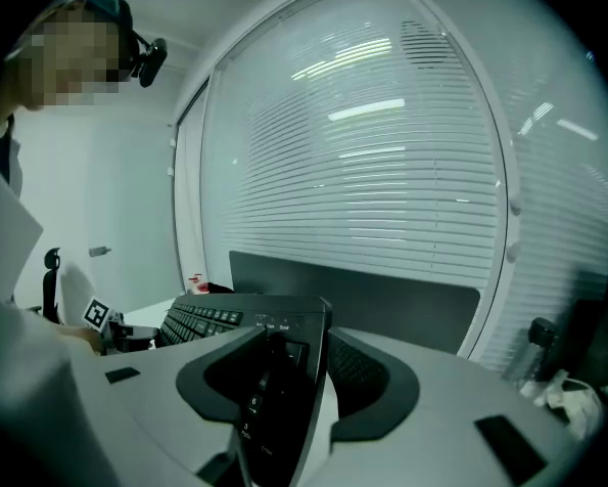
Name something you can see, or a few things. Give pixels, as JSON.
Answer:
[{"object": "keyboard", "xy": [282, 395]}]

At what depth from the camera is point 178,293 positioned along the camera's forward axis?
1311mm

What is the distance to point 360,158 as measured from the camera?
1.039ft

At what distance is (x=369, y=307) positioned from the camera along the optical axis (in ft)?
1.020

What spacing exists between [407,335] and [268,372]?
12.69 inches

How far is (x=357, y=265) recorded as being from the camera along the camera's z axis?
35.0cm

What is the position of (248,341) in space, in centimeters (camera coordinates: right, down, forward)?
(-3.4, 5.9, 8.1)

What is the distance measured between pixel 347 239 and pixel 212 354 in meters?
0.340

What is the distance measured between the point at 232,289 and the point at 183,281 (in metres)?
1.145

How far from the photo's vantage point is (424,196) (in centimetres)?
25.4

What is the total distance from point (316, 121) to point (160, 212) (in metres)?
1.596

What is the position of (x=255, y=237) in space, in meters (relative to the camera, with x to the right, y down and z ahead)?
(-0.174, -0.021, 0.544)

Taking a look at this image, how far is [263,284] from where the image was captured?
0.510 meters

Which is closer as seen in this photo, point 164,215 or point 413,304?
point 413,304

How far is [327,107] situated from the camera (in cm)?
33.9

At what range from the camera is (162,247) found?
1193mm

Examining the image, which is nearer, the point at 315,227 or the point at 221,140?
the point at 315,227
